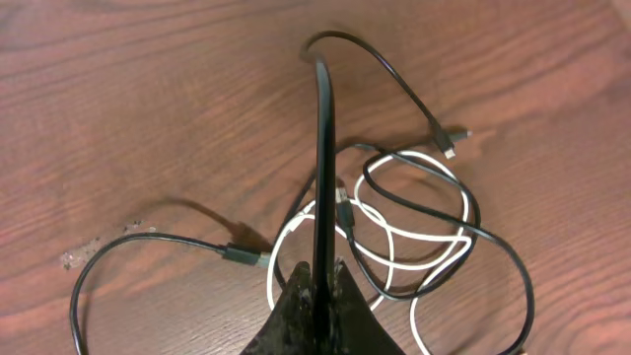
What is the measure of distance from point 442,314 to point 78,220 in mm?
314

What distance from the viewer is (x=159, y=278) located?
263mm

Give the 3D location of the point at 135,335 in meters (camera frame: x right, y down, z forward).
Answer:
(-0.143, 0.129, 0.257)

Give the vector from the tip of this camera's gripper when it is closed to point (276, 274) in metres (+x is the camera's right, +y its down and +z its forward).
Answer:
(-0.030, 0.046, 0.169)

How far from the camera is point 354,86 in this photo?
289mm

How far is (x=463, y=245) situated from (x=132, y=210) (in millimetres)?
282

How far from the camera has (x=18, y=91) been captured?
28.6 cm

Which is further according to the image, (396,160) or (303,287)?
(396,160)

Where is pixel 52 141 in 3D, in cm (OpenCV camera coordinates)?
(-23.0, -3.1, 28.0)

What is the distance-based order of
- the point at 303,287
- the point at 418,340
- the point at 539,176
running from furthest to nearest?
the point at 539,176 → the point at 418,340 → the point at 303,287

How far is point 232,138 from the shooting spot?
0.922 feet

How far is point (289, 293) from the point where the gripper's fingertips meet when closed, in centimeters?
2.4

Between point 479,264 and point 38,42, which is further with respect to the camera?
point 38,42

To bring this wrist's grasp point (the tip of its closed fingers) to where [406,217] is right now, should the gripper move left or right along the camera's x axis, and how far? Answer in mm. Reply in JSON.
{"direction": "right", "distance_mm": 80}

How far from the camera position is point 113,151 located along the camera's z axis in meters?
0.279

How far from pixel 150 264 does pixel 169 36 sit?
205mm

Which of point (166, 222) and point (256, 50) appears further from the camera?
point (256, 50)

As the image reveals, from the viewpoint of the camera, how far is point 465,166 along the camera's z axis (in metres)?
0.277

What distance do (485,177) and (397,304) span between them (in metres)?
0.132

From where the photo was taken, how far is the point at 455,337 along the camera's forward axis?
25.6cm

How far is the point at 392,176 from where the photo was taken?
0.906 ft

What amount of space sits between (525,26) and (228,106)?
28.7 cm

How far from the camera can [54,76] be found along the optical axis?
28.9cm

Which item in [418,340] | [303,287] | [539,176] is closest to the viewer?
[303,287]

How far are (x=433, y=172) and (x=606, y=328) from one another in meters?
0.185

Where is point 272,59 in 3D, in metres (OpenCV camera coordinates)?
(-0.037, -0.106, 0.292)

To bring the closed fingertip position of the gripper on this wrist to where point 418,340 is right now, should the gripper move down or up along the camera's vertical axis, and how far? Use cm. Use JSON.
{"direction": "down", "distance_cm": 9.7}
